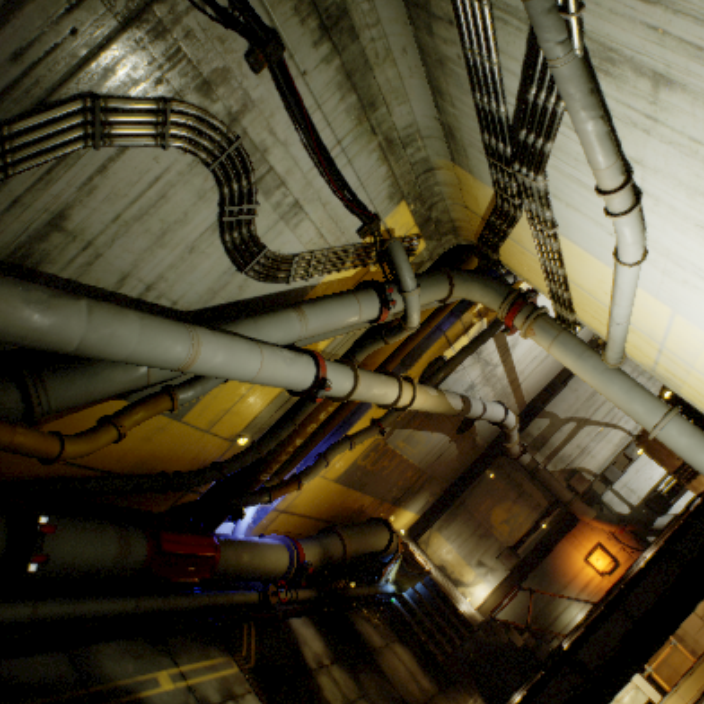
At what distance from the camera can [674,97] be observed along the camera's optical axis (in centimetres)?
380

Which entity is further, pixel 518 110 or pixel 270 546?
pixel 270 546

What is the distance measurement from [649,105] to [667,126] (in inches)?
8.2

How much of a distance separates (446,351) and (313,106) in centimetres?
730

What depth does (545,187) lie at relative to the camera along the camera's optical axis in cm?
603

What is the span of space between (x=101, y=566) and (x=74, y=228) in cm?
393

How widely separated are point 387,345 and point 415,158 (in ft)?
11.5

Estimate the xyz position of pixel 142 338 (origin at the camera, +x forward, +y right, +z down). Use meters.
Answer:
(5.30, -1.82, -0.12)

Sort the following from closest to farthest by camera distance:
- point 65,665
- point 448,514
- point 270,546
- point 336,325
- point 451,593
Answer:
1. point 65,665
2. point 336,325
3. point 270,546
4. point 451,593
5. point 448,514

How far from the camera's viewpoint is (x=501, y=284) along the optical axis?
9547 millimetres

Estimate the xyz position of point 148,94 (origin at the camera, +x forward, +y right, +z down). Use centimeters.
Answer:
(521, -174, -223)

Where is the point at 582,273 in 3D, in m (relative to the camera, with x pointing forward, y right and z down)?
(7.19, 3.01, -1.01)

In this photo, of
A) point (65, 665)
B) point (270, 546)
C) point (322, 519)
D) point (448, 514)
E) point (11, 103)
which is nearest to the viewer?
point (11, 103)

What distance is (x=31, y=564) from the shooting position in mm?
5834

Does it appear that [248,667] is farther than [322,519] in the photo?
No

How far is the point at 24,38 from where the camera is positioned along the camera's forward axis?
443cm

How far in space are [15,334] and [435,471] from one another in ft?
48.9

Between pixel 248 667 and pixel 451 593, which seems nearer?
pixel 248 667

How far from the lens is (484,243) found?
896 cm

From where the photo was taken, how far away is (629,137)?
4.48 metres

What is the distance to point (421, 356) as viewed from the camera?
473 inches

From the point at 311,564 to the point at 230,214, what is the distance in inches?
293

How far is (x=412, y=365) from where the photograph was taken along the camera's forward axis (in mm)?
12029
